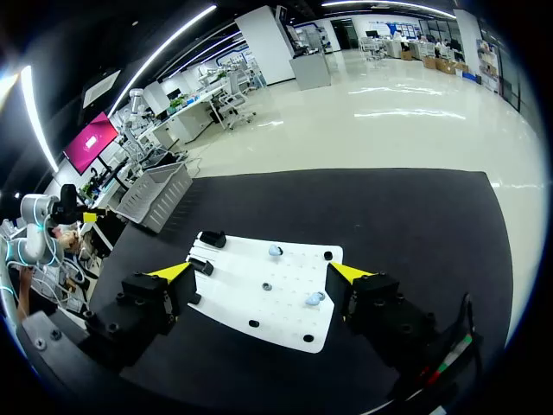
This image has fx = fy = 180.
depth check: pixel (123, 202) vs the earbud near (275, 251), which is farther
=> pixel (123, 202)
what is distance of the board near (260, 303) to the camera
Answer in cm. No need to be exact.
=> 24
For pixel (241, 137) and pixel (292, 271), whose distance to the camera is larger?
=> pixel (241, 137)
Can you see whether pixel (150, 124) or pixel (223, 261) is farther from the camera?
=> pixel (150, 124)
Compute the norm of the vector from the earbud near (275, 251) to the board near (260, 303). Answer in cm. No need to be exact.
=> 8
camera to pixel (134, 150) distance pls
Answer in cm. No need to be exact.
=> 233
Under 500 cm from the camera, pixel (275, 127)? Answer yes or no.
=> yes
